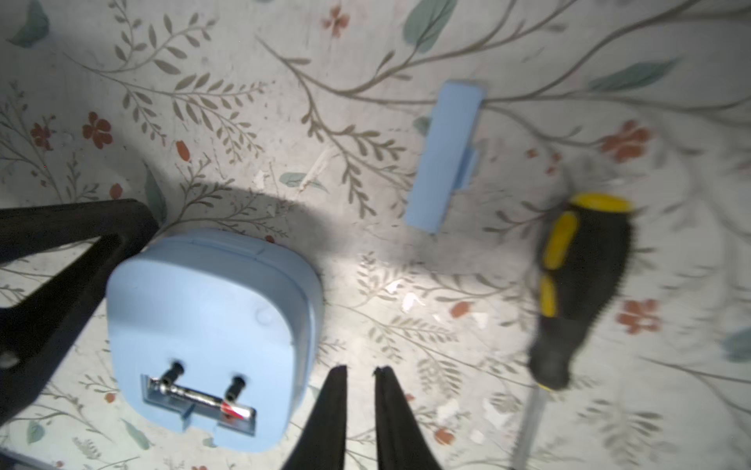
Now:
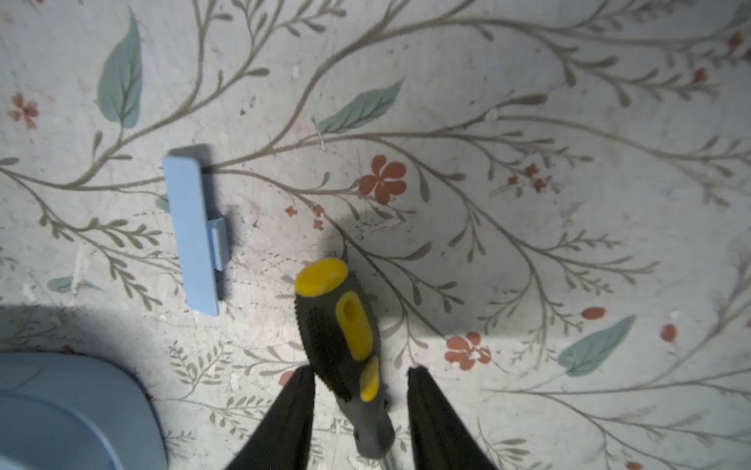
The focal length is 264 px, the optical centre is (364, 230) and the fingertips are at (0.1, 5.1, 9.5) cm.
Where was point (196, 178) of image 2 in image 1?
[475, 106]
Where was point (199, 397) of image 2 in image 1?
[369, 309]
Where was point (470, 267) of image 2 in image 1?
[673, 237]
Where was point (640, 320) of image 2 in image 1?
out of view
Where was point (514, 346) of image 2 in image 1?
[684, 321]
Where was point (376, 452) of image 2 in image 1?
[558, 382]
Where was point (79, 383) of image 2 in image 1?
[293, 266]
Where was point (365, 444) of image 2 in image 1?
[549, 372]
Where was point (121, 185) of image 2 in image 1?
[389, 101]
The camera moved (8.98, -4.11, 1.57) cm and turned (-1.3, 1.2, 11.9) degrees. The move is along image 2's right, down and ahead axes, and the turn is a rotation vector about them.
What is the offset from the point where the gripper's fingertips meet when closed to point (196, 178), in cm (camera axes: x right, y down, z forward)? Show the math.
In image 1: (475, 106)
Lens distortion: small
Corrected for the turn = (475, 106) rotated by (1.3, -1.2, -11.9) degrees = (441, 80)
Disparity in x = 441 - 196 = 245 px
Pixels from centre = 441 - 364 = 77 px
Depth = (focal length × move right - pixels from centre × move ahead) / disparity = (264 × 8.98 - 77 × 1.57) / 245 = (2370.72 - 120.89) / 245 = 2249.83 / 245 = 9.2 cm
Right of the camera = (x - centre x) × depth / focal length = (196 - 364) × 9.2 / 264 = -5.9 cm
Down from the camera = (y - centre y) × depth / focal length = (178 - 230) × 9.2 / 264 = -1.8 cm
From the fingertips = (right, down, depth) - fingertips = (-5.9, -1.8, 9.2) - (0.1, 5.1, 9.5) = (-6.0, -6.9, -0.3) cm
Between the fingers? no
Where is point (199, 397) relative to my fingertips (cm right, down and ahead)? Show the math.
In image 1: (369, 309)
Lens distortion: small
Corrected for the turn = (369, 309) rotated by (1.3, -1.2, -11.9) degrees = (379, 300)
Disparity in x = 379 - 199 = 180 px
Pixels from centre = 379 - 364 = 15 px
Depth = (focal length × move right - pixels from centre × move ahead) / disparity = (264 × 8.98 - 15 × 1.57) / 180 = (2370.72 - 23.55) / 180 = 2347.17 / 180 = 13.0 cm
Right of the camera ≈ -8.1 cm
Down from the camera ≈ 7.7 cm
From the fingertips = (right, down, depth) - fingertips = (-8.1, 7.7, 13.0) - (0.1, 5.1, 9.5) = (-8.2, 2.6, 3.5) cm
Between the fingers? no
